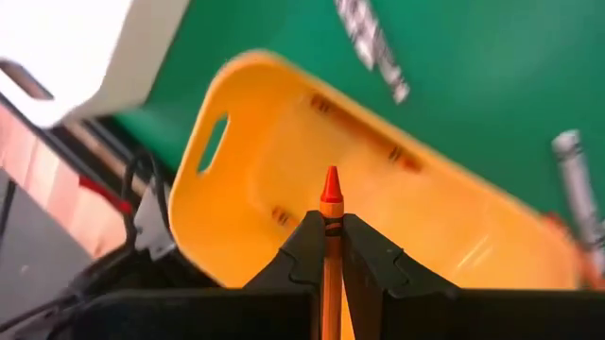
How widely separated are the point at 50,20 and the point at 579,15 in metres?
0.35

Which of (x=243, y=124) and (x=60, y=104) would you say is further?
(x=60, y=104)

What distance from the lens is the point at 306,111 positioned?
0.776 ft

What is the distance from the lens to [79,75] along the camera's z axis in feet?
0.76

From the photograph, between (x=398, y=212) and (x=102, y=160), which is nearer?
(x=398, y=212)

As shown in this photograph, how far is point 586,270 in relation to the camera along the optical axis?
19.3 cm

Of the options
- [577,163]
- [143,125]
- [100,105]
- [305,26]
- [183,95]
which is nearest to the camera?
[577,163]

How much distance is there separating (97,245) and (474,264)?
0.41 meters

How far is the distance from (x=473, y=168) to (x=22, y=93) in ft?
1.14

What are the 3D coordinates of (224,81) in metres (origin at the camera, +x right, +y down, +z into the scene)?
(-0.044, -0.049, 0.165)

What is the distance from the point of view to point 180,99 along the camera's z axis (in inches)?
10.84

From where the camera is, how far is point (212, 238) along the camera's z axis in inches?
9.05

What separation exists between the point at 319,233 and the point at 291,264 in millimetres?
20

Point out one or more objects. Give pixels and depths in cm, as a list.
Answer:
- orange crayon [330, 193]: 9.7 cm
- yellow tray [283, 161]: 25.2 cm

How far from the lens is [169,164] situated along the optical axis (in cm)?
29.9

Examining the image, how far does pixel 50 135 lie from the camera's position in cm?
33.5

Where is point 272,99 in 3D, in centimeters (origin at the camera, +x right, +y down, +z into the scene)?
(-2.4, -5.5, 23.0)

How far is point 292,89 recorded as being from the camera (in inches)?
9.05
